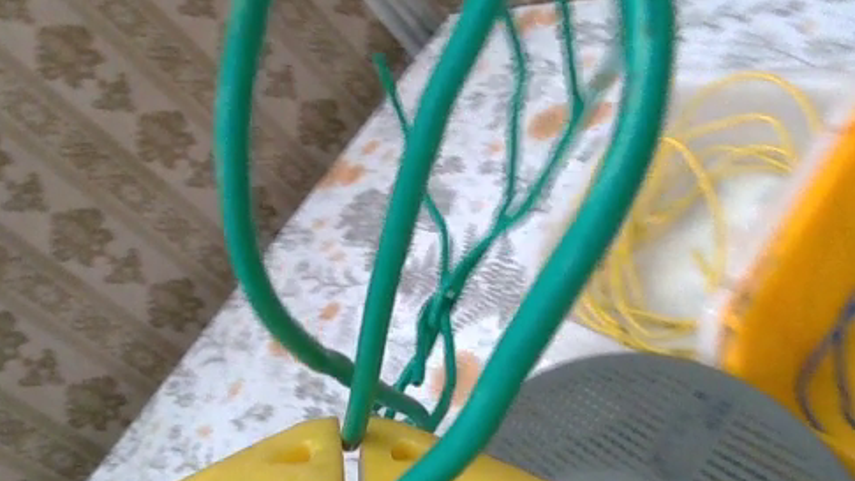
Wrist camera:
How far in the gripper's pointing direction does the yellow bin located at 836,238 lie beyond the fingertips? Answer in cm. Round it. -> 19
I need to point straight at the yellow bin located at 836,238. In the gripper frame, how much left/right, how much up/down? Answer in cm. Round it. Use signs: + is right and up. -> [+22, -7]
